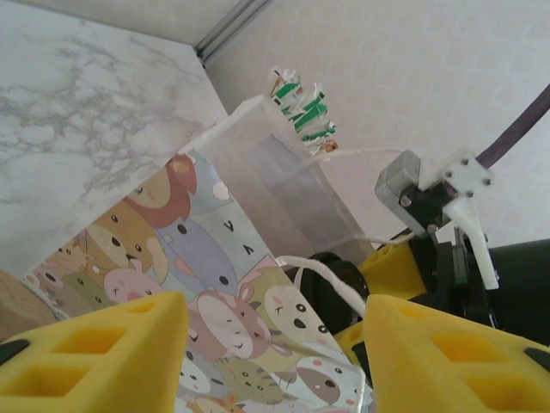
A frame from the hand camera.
i need the depth for the spot at pixel (336, 326)
Use inches. Round it. 9
i need the depth for the dark cup @ (320, 301)
Use inches. Round it. 9
i need the depth for the printed bag wall @ (215, 258)
Use inches. Round it. 7
i need the depth for the spot at pixel (177, 281)
Use inches. Round it. 8
i need the depth for the spot at pixel (129, 89)
Use inches. Round it. 20
i need the depth for the spot at pixel (268, 339)
Use inches. Round it. 8
I want to know how far the spot at pixel (210, 392) is from the camera. Use inches. Round it. 10
The spot at pixel (446, 132) — depth? Use inches. Round it. 24
